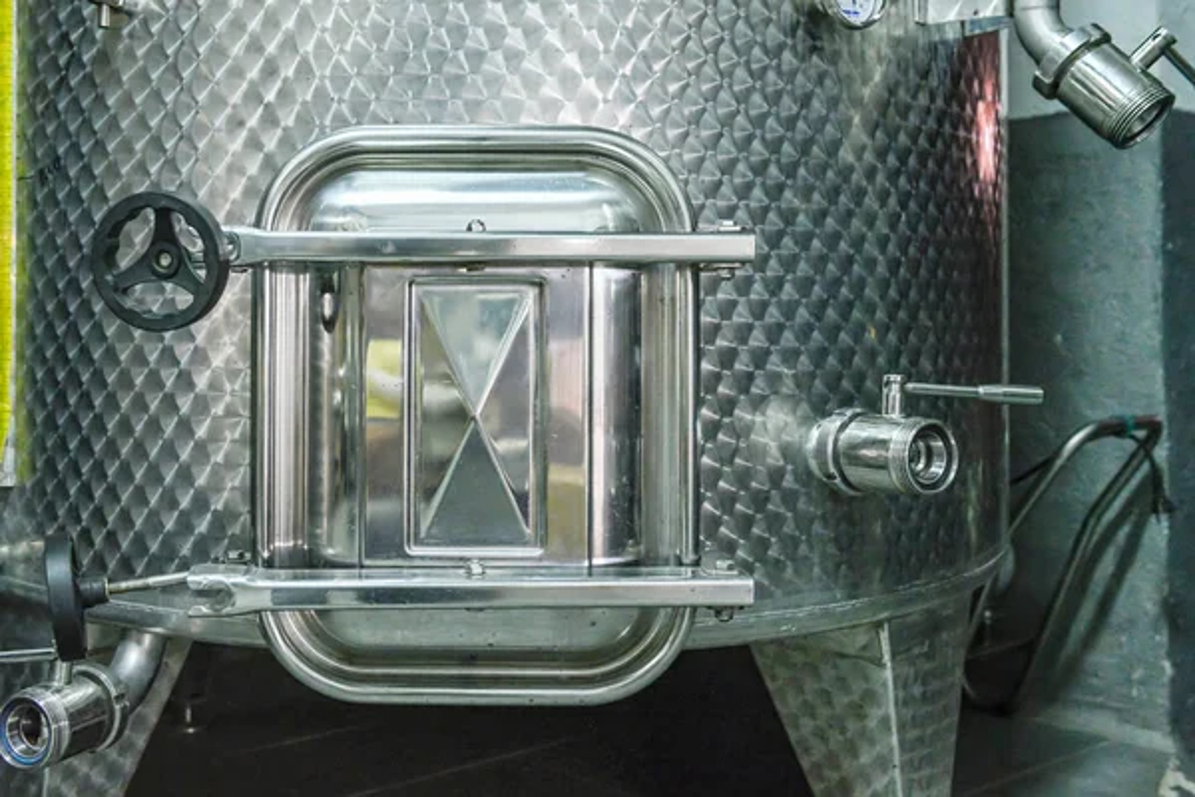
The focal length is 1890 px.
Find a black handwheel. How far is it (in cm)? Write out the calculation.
Pixel: (160, 260)
Opposite edges: (96, 238), (226, 283)
Apparent span = sqrt((226 - 96)^2 + (283 - 238)^2) = 138 px
True span: about 11.2 cm
Depth = focal length * true span / apparent span = 1890 * 11.2 / 138 = 153.4 cm
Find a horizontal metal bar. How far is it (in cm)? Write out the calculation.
Pixel: (463, 590)
Opposite edges: (192, 586), (753, 590)
Apparent span = sqrt((753 - 192)^2 + (590 - 586)^2) = 561 px
True span: about 47.0 cm
Depth = focal length * true span / apparent span = 1890 * 47.0 / 561 = 158.3 cm
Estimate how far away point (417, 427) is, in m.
1.630
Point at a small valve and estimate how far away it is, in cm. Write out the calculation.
Pixel: (899, 441)
Opposite edges: (811, 469), (1042, 393)
Apparent span = sqrt((1042 - 811)^2 + (469 - 393)^2) = 243 px
True span: about 22.8 cm
Depth = focal length * true span / apparent span = 1890 * 22.8 / 243 = 177.3 cm
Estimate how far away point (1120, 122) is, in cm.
184.3
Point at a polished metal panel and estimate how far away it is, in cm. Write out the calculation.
Pixel: (478, 421)
Opposite edges: (467, 700), (490, 130)
Apparent span = sqrt((490 - 467)^2 + (700 - 130)^2) = 570 px
True span: about 49.4 cm
Depth = focal length * true span / apparent span = 1890 * 49.4 / 570 = 163.8 cm
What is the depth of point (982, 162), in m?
2.024
